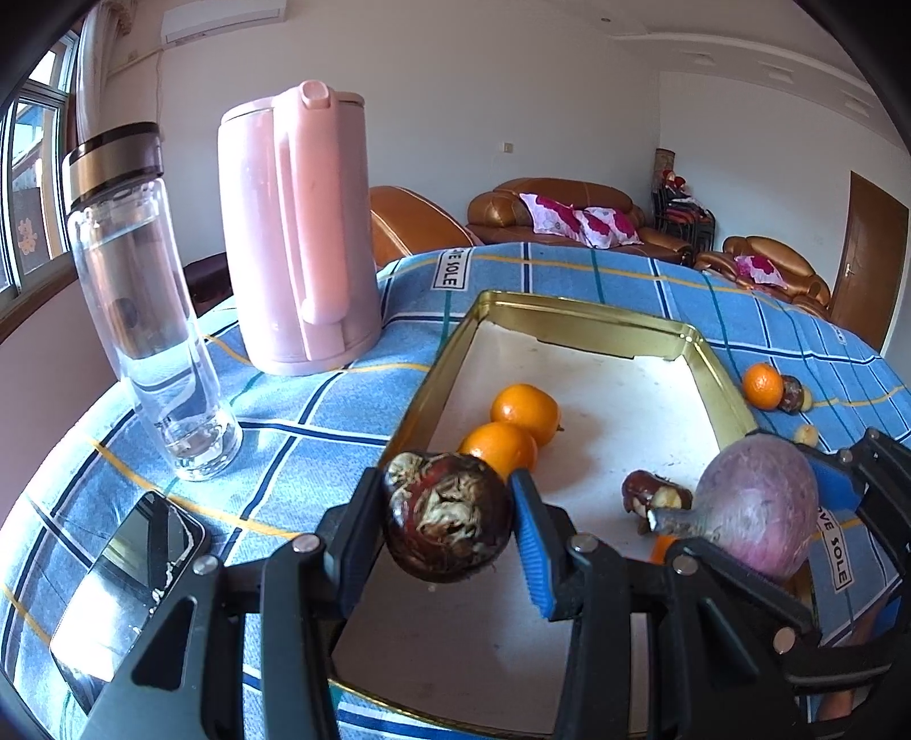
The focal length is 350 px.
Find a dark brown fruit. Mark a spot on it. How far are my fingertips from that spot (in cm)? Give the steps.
Where the fingertips would meet: pixel (445, 479), depth ~ 13.1 cm
Dark brown fruit: pixel (444, 515), depth ~ 9.2 cm
Ahead = object depth - fingertip depth = 9.2 - 13.1 = -3.9 cm
Right of the fingertips ~ 0.0 cm
Down from the fingertips ~ 0.0 cm
Distance = sqrt(ahead**2 + right**2 + down**2) = sqrt((-3.9)**2 + 0.0**2 + 0.0**2) = 3.9 cm
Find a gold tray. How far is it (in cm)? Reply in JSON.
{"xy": [581, 315], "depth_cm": 27.5}
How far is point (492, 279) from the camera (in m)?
0.336
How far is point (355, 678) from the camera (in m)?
0.096
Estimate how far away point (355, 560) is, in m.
0.077
